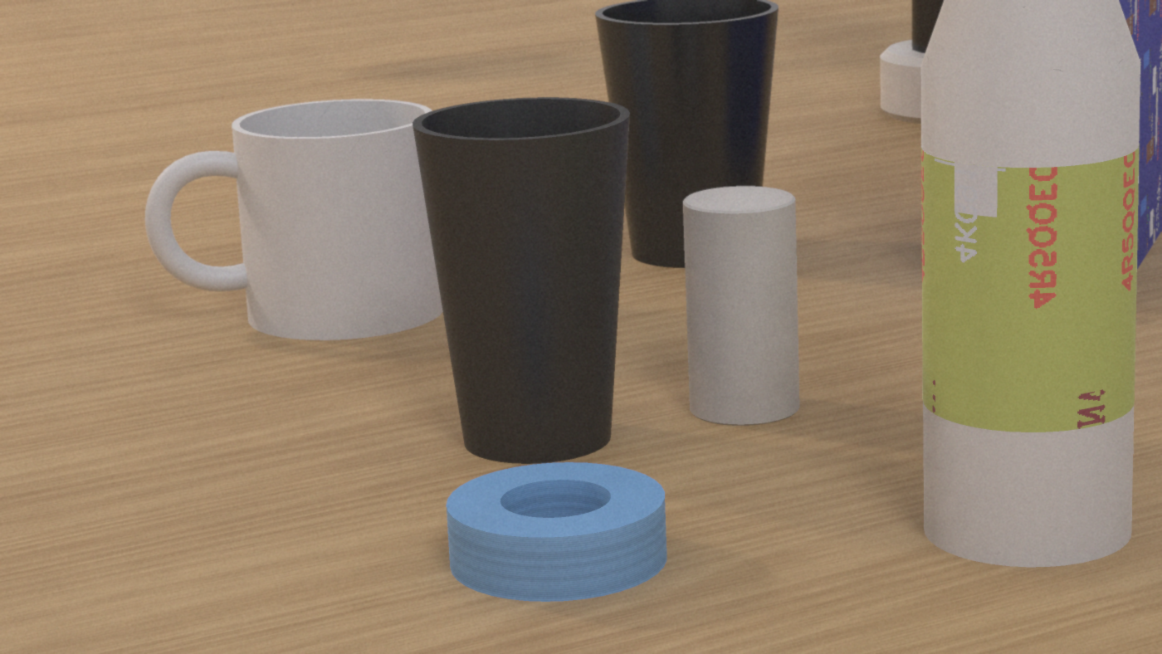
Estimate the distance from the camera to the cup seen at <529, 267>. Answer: about 77.5 cm
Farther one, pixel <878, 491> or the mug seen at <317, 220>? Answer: the mug seen at <317, 220>
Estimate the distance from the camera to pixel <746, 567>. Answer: about 70.4 cm
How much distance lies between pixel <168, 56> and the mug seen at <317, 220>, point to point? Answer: about 71.9 cm
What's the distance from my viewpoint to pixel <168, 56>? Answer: about 162.2 cm
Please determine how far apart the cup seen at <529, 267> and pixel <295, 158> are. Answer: about 18.8 cm
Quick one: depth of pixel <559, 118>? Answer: about 82.2 cm
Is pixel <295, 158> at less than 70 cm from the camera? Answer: no
